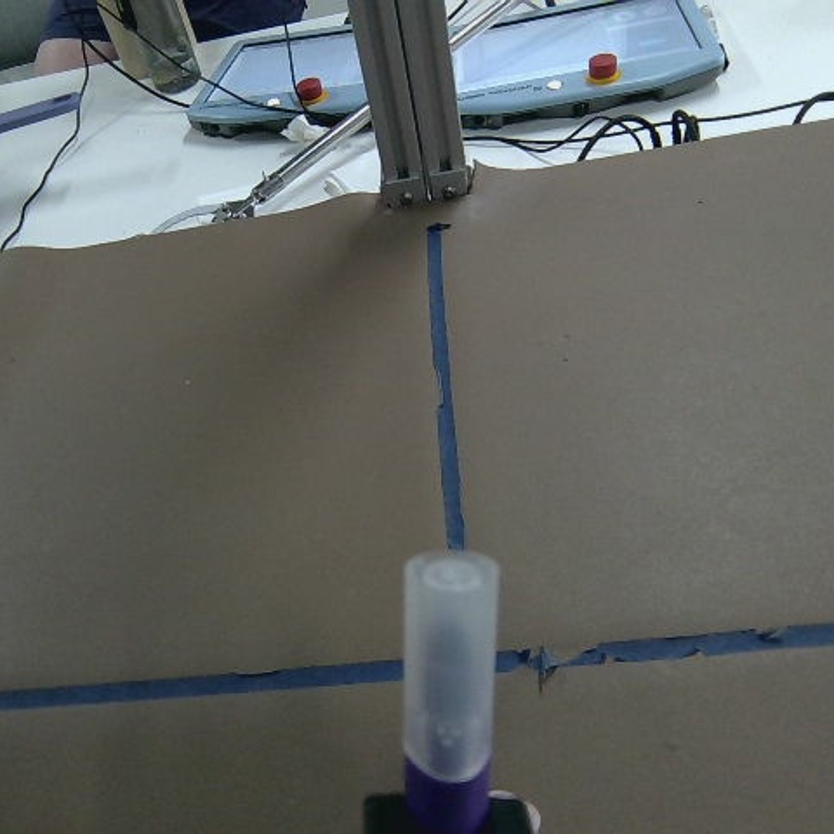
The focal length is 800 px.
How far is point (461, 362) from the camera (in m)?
0.499
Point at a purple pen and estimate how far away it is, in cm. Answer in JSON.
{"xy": [449, 586], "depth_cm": 14.6}
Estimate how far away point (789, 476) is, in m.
0.397
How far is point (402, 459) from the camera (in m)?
0.455
